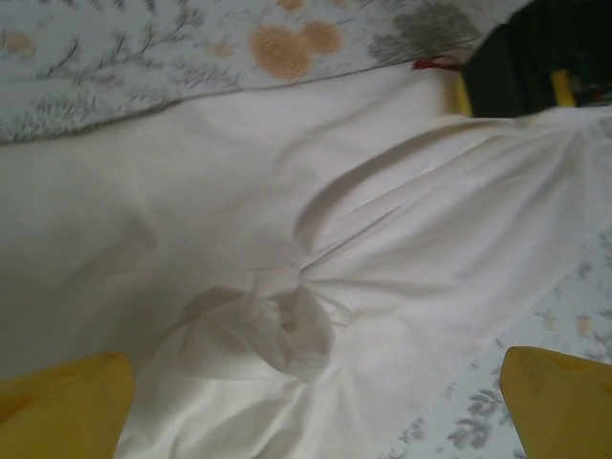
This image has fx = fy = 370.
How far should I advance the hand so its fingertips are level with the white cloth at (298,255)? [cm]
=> ~12 cm
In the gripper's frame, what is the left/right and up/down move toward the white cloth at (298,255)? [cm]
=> left 1 cm, down 4 cm
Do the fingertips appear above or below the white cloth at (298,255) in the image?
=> below
